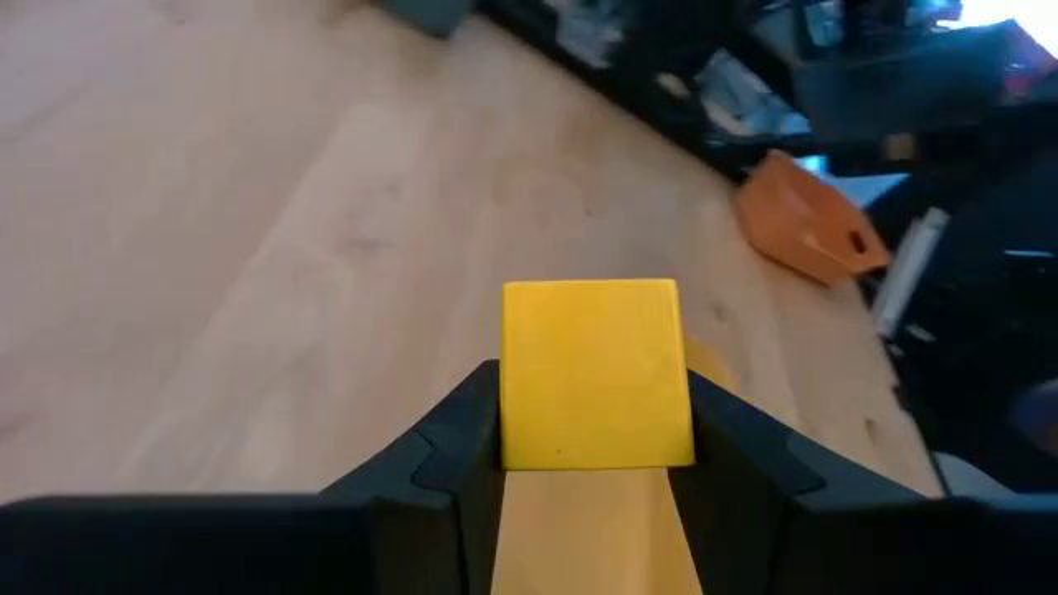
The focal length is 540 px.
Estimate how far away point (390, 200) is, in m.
0.299
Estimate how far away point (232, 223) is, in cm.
23.9
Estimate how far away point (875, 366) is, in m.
0.531
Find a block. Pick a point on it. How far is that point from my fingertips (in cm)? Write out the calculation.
Where the fingertips would meet: pixel (583, 397), depth ≈ 11.0 cm
Block: pixel (592, 364), depth ≈ 8.7 cm
Ahead = object depth − fingertip depth = 8.7 − 11.0 = -2.3 cm
Right of the fingertips ≈ 0.0 cm
Down from the fingertips ≈ -0.9 cm
Total distance = √(ahead² + right² + down²) = √((-2.3)² + 0.0² + (-0.9)²) = 2.5 cm
